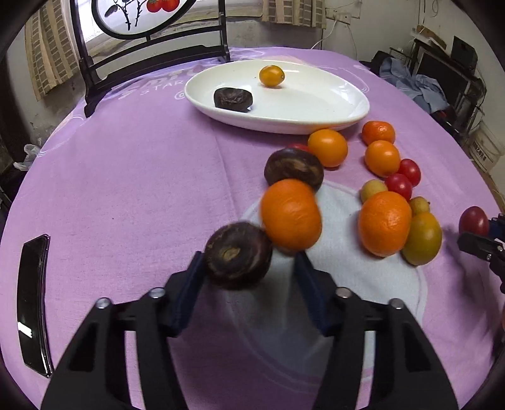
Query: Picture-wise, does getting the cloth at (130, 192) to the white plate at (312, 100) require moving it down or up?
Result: up
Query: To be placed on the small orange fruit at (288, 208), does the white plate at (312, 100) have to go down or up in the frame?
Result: down
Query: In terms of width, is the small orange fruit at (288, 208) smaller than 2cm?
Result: No
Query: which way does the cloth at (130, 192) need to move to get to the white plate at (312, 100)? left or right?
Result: right
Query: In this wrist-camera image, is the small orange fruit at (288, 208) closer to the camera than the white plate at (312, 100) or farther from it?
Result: closer
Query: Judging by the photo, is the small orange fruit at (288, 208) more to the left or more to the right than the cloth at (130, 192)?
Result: right
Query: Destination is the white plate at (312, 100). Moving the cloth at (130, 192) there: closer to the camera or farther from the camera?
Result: farther
